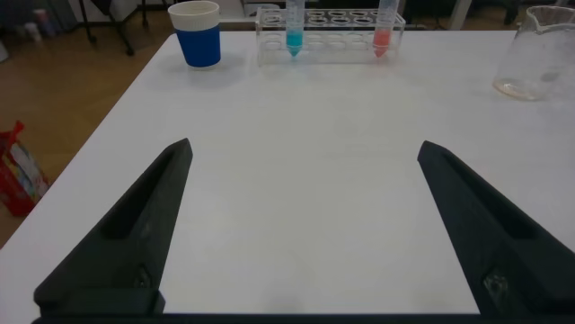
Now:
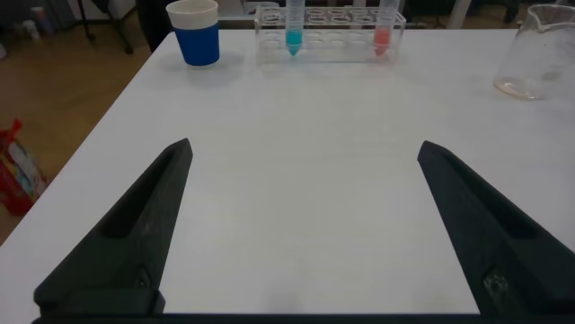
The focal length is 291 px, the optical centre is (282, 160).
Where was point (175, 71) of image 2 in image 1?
[177, 72]
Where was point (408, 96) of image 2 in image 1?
[408, 97]
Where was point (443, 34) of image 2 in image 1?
[443, 35]
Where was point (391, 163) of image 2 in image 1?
[391, 163]
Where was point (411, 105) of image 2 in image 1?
[410, 106]
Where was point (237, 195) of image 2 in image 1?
[238, 195]
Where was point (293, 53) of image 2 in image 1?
[294, 54]
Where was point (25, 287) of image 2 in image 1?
[25, 287]
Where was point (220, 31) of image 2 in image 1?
[221, 33]
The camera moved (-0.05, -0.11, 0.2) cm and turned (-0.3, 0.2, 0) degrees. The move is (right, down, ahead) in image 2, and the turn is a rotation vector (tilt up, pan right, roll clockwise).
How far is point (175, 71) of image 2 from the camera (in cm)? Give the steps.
In image 1: (177, 72)
Lens distortion: small
Without the rotation = (177, 72) rotated by (0.3, -0.2, 0) degrees = (176, 70)
Disparity in x = 176 − 175 = 1 px, too small to triangulate
Depth by eye ≈ 48.1 cm
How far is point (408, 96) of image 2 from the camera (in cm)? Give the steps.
In image 1: (408, 97)
Lens distortion: small
Without the rotation = (408, 97) rotated by (0.3, -0.2, 0) degrees = (407, 95)
Disparity in x = 407 − 408 = -1 px, too small to triangulate
Depth by eye ≈ 42.4 cm
